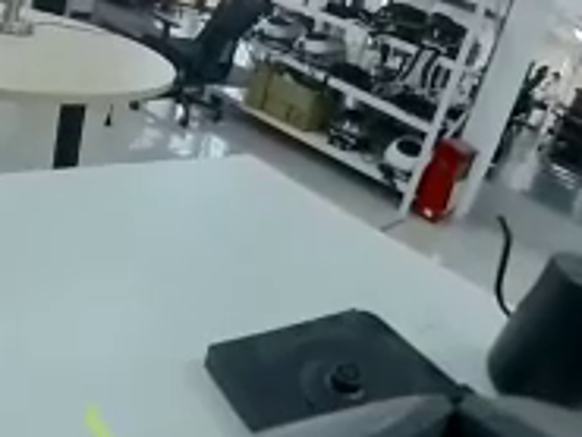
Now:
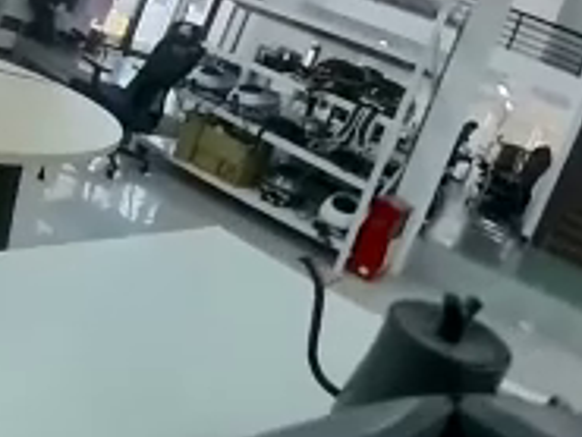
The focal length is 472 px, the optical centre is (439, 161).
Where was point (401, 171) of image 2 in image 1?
[465, 114]
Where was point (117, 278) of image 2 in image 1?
[137, 194]
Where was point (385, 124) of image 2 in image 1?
[448, 66]
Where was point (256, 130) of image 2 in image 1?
[322, 77]
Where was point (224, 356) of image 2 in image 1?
[223, 263]
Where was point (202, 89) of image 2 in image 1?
[270, 39]
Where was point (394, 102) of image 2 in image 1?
[456, 43]
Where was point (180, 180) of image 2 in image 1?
[252, 128]
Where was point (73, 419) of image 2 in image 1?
[62, 305]
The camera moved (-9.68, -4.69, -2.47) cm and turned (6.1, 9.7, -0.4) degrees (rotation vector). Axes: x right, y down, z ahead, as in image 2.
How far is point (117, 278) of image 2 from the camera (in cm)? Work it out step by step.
Match in image 1: (137, 194)
Lens distortion: too large to triangulate
Depth by eye ≈ 50.9 cm
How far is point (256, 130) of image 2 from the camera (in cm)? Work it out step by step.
Match in image 1: (322, 77)
Lens distortion: too large to triangulate
Depth by eye ≈ 298.1 cm
